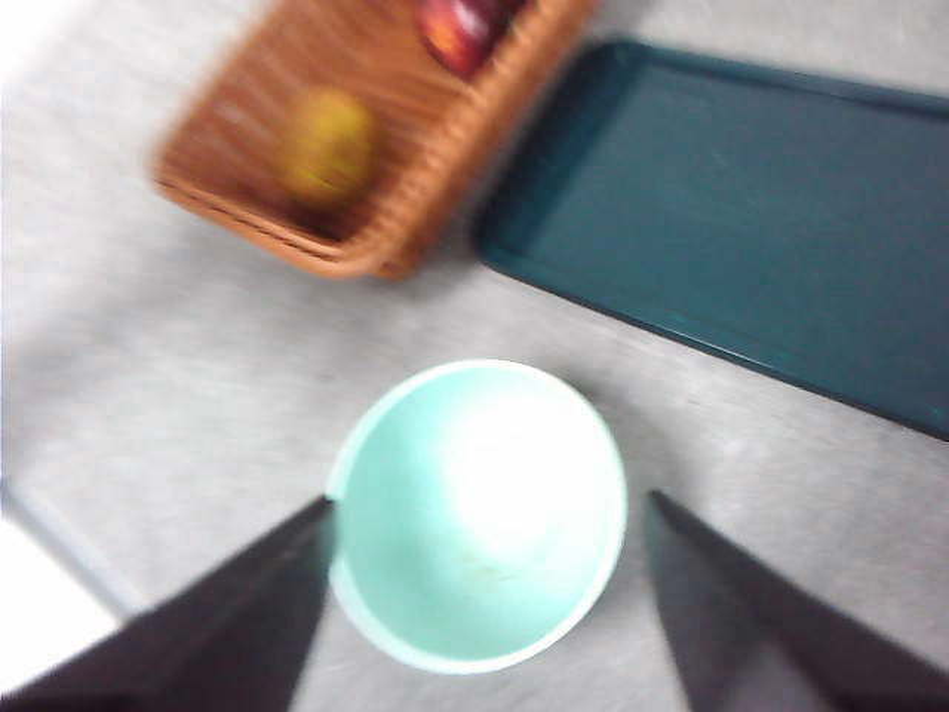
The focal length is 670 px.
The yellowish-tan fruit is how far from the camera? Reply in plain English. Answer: The depth is 14.5 inches.
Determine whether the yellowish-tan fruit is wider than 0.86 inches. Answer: Yes.
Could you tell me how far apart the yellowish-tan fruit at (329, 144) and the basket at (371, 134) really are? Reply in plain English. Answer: Around 1.0 inches, point to point.
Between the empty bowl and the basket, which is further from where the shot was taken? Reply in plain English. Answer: The basket, it's more distant.
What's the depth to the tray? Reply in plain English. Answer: 12.9 inches from the camera.
